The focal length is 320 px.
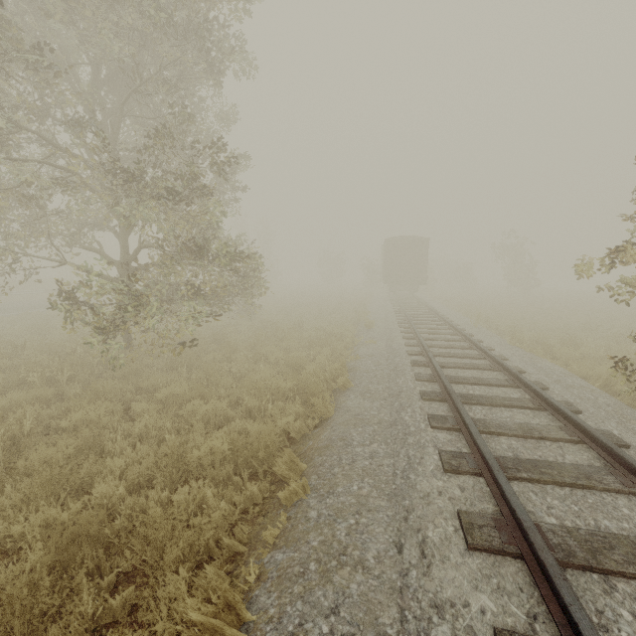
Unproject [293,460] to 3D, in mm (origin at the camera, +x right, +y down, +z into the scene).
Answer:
(-327, 1915, 4270)

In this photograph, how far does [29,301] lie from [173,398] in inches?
1006

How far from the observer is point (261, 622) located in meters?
2.33

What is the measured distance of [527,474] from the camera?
3.56m

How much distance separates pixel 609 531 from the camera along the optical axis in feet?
9.39

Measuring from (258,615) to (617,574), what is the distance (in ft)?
8.98

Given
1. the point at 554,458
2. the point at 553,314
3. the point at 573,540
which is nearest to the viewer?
the point at 573,540

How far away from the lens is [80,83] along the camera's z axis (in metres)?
8.19

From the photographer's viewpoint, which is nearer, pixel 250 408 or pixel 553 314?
pixel 250 408

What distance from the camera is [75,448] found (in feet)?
15.4

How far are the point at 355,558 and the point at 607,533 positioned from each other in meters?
2.21

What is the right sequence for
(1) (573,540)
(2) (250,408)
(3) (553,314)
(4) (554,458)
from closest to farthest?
(1) (573,540)
(4) (554,458)
(2) (250,408)
(3) (553,314)

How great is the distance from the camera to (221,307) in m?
10.9

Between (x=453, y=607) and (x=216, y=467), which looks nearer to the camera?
(x=453, y=607)

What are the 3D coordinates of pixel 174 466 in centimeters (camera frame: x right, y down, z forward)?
(-192, 198, 424)

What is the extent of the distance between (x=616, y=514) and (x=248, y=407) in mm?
5367

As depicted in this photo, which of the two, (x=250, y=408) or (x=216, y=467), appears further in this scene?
(x=250, y=408)

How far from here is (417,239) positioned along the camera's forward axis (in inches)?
992

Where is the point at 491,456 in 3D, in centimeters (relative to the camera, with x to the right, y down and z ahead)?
(196, 156, 359)

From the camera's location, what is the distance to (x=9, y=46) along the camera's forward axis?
25.2ft

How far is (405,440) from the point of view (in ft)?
14.6

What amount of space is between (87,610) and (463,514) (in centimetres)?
329
